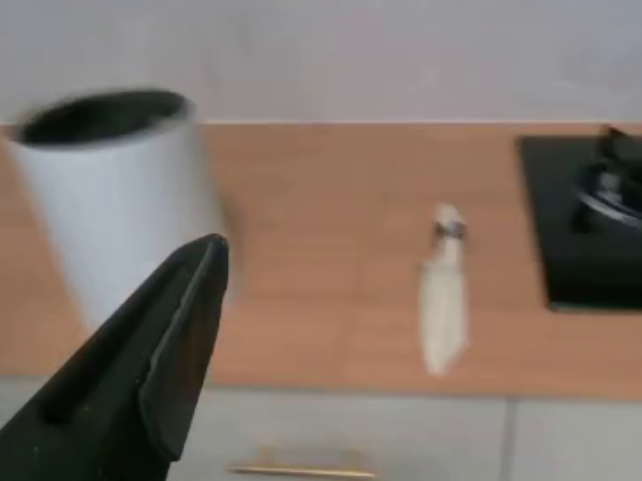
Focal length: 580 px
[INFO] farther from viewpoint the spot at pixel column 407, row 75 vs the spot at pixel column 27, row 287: spot at pixel column 407, row 75
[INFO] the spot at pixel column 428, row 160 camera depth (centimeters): 83.5
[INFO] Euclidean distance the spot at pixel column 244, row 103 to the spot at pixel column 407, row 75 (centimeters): 28.6
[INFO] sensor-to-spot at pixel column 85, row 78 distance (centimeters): 107.3
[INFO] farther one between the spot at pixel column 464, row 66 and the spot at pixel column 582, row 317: spot at pixel column 464, row 66
